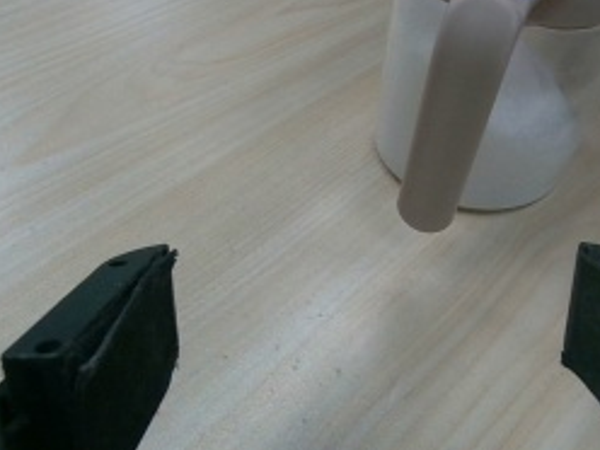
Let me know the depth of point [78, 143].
I'd estimate 0.218 m.
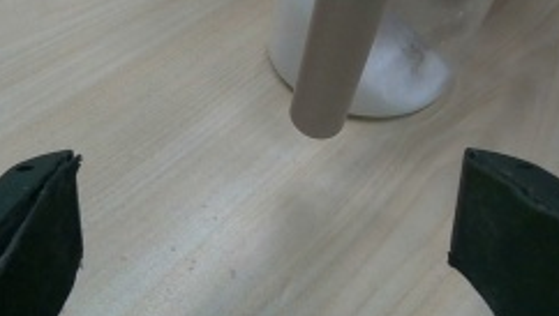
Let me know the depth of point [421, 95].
I'd estimate 0.200 m.
